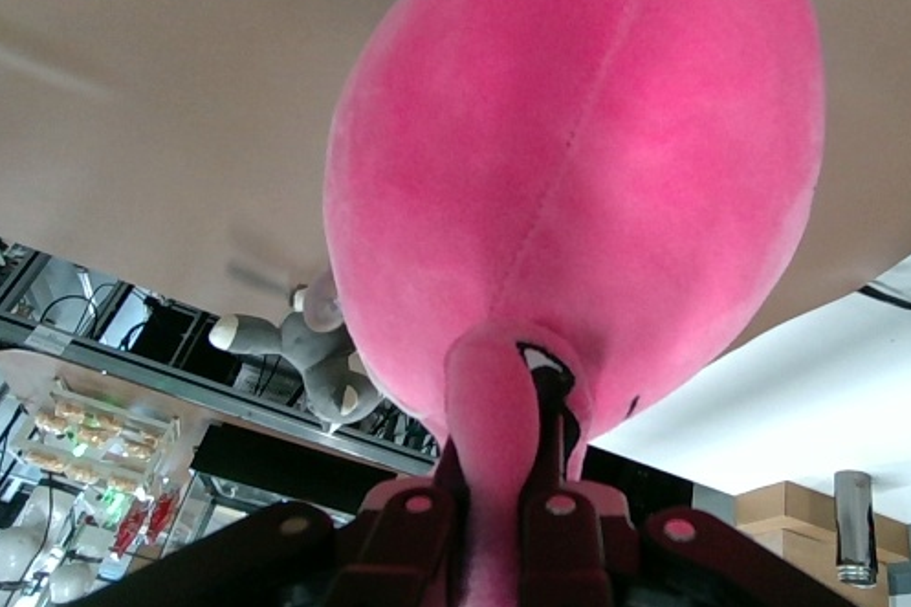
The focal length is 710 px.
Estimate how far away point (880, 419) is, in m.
1.045
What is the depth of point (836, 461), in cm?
120.9
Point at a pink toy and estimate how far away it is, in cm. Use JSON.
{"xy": [576, 138], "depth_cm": 17.2}
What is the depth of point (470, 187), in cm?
17.1
